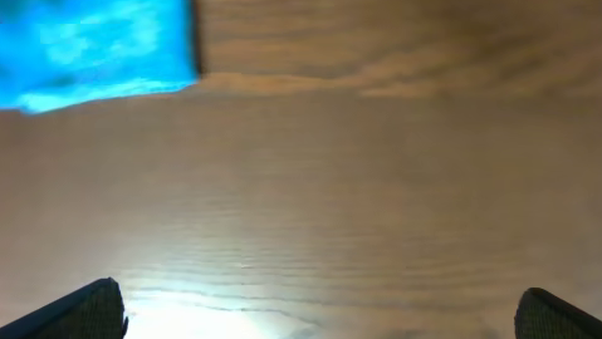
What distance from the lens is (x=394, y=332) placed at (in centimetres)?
31.1

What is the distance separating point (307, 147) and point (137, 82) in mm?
141

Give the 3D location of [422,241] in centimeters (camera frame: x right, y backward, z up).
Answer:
(9.5, -31.2, -5.6)

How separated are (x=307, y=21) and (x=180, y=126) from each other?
13.1 cm

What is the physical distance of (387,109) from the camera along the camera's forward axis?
1.040ft

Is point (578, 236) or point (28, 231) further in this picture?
point (28, 231)

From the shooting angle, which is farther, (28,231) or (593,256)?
(28,231)

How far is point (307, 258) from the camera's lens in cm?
31.8

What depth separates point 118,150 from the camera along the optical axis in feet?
1.089

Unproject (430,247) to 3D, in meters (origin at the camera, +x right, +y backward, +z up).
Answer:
(0.100, -0.311, -0.061)

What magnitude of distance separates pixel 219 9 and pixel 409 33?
0.501 ft

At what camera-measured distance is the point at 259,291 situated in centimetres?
32.0

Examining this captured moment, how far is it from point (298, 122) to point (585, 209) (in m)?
0.231

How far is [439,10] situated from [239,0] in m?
0.159

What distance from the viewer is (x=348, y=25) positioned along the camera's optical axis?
321mm

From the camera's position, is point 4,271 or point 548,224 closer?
point 548,224

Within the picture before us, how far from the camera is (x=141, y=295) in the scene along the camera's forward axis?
0.327m

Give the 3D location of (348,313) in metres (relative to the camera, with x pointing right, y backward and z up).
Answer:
(0.037, -0.314, -0.111)

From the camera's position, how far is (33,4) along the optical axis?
1.049 feet

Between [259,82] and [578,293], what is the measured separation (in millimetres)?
296

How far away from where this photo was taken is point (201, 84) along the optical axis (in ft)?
1.078
